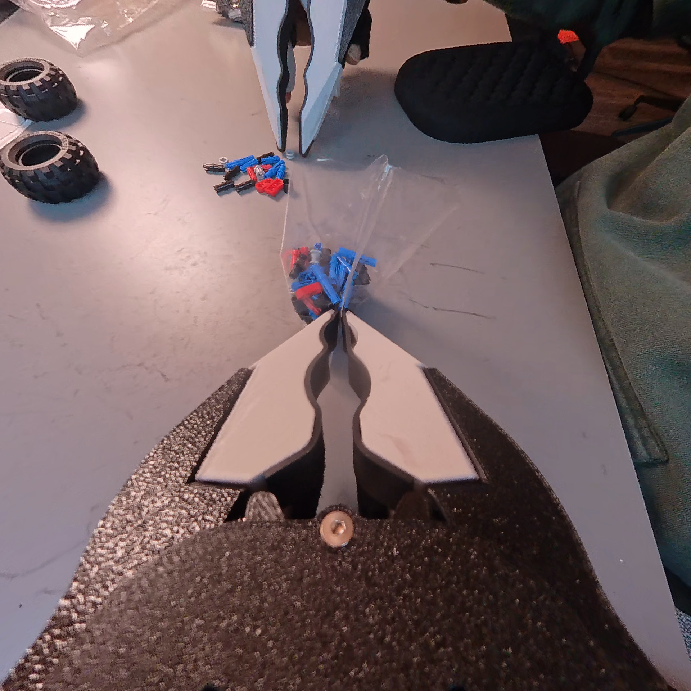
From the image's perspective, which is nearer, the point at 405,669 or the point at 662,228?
the point at 405,669

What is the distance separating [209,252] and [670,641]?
32.0 centimetres

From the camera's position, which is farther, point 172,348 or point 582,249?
point 582,249

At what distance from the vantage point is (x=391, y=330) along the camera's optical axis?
0.187 m

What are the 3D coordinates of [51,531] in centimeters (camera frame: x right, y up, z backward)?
(-13.8, -8.7, -13.6)

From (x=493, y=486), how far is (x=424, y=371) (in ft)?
0.132

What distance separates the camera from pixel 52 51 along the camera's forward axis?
30.4 centimetres

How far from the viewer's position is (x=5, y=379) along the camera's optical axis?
0.165 meters

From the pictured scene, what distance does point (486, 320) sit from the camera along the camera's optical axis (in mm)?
191

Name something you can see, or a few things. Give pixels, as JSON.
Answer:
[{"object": "clear plastic bag", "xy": [347, 224]}]

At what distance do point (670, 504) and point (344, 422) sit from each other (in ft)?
0.595

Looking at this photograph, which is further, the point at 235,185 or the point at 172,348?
the point at 235,185

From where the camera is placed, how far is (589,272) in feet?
0.639

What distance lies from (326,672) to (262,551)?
18mm

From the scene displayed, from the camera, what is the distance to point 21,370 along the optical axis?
167mm

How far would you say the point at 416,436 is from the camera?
7.4 centimetres

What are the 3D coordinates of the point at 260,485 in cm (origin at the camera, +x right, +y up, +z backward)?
(-1.9, -3.0, -6.3)

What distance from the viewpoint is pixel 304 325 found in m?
0.186
